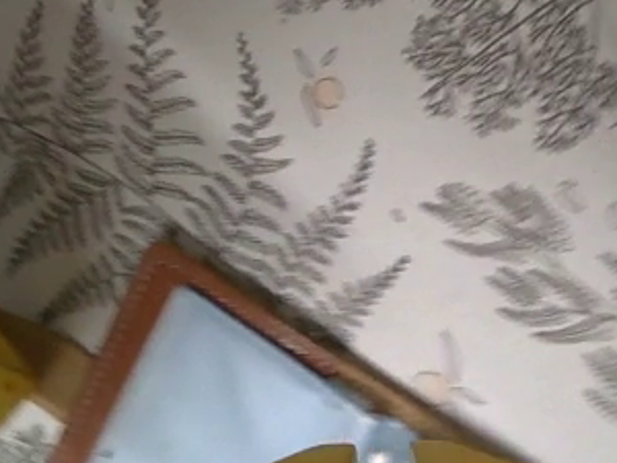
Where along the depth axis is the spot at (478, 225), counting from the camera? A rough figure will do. About 18 centimeters
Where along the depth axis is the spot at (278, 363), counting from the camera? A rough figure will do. About 20 centimeters
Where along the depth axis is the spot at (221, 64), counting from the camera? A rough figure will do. About 20 centimeters
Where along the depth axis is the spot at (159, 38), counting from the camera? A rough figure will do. About 21 centimeters
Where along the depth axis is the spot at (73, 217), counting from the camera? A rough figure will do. About 22 centimeters
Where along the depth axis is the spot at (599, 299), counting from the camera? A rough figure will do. About 17 centimeters
